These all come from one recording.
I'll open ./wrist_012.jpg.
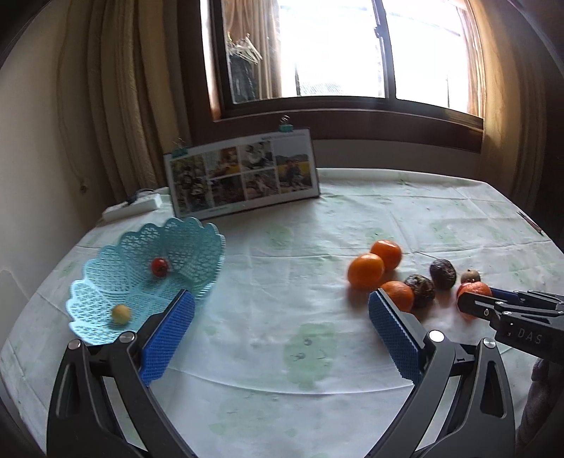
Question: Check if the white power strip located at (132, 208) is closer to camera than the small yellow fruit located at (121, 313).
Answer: No

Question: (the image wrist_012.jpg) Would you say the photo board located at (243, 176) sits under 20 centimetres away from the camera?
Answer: No

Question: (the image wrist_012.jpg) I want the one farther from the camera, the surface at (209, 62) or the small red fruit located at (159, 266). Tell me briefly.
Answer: My answer is the surface at (209, 62).

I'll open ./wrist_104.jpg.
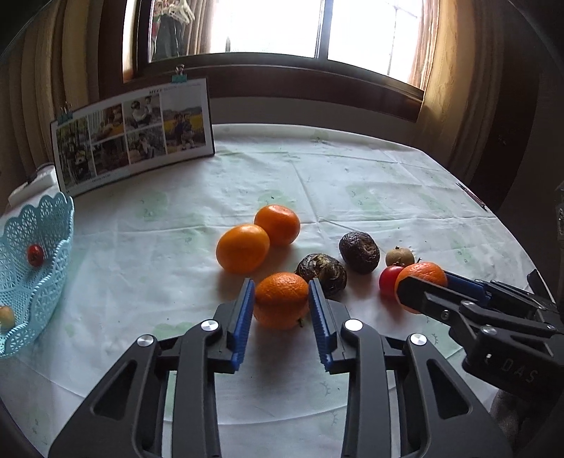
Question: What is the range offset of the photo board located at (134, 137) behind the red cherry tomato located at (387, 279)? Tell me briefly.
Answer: Just about 10.5 centimetres.

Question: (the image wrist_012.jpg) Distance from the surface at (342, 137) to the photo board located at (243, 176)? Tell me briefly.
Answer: It's about 49.8 centimetres.

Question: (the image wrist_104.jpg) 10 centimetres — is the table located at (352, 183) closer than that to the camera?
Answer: No

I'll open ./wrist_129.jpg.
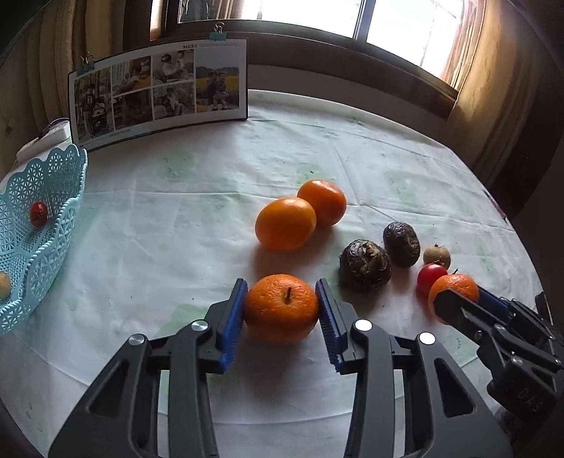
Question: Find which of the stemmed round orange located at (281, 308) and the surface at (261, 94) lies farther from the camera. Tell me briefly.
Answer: The surface at (261, 94) is deeper.

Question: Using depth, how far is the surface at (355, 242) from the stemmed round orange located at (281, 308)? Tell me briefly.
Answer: Just about 8.1 centimetres.

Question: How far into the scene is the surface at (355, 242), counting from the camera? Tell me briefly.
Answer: Somewhere near 15.0 centimetres.

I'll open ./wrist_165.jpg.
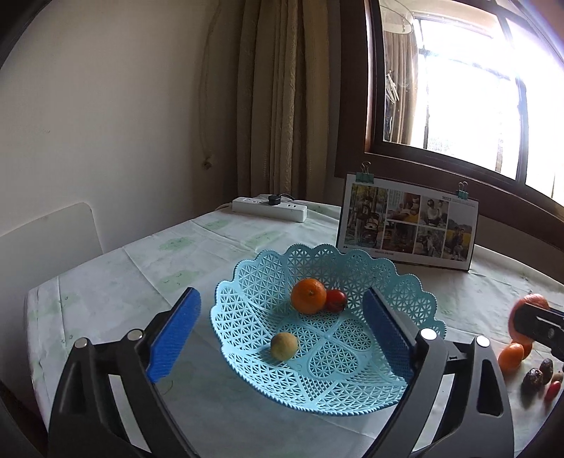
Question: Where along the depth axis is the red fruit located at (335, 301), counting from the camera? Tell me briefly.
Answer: About 23.0 centimetres.

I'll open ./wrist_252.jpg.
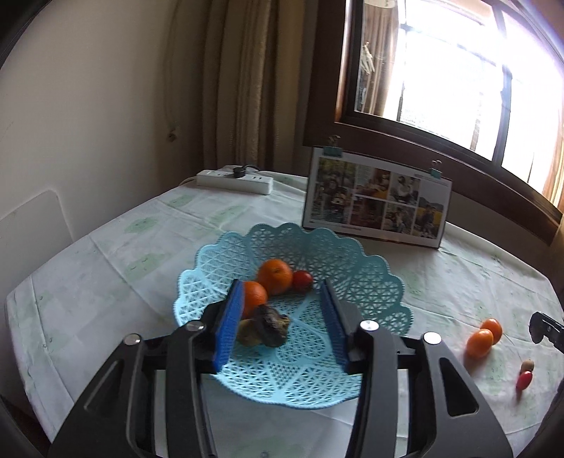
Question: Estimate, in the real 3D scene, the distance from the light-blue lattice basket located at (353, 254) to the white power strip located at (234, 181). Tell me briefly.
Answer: roughly 33.1 centimetres

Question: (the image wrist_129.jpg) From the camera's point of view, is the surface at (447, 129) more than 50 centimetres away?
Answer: Yes

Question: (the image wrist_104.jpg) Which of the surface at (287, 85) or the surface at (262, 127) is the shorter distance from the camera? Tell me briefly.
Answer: Looks like the surface at (262, 127).

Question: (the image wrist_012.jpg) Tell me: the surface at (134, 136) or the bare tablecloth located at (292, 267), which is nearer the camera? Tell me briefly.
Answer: That's the bare tablecloth located at (292, 267).

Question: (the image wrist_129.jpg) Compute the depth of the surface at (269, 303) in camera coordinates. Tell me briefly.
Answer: About 9.8 centimetres from the camera.

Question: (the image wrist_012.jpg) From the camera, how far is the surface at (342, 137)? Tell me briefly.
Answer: Roughly 71.7 centimetres from the viewpoint.

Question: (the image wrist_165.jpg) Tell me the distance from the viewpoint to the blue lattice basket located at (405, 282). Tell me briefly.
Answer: The camera is 21.6 centimetres from the blue lattice basket located at (405, 282).

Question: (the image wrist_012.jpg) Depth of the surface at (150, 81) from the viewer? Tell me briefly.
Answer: Looks like 54.1 centimetres.

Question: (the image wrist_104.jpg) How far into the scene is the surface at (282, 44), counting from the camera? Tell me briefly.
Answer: About 63.0 centimetres from the camera.

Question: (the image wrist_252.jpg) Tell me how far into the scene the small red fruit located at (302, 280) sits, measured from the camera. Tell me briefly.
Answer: Estimated at 23.9 centimetres.

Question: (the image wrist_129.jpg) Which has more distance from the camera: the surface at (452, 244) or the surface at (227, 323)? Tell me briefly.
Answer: I'd go with the surface at (452, 244).

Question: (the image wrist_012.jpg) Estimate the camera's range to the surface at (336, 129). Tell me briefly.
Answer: About 70.4 centimetres.

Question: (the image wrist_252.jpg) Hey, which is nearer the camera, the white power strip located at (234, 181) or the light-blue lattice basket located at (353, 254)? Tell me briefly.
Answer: The closer one is the light-blue lattice basket.

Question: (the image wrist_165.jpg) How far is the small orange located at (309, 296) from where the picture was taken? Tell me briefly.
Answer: Depth: 22.3 centimetres.

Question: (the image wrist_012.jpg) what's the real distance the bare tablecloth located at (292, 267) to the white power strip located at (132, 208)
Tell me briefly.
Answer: It's about 45.1 centimetres.

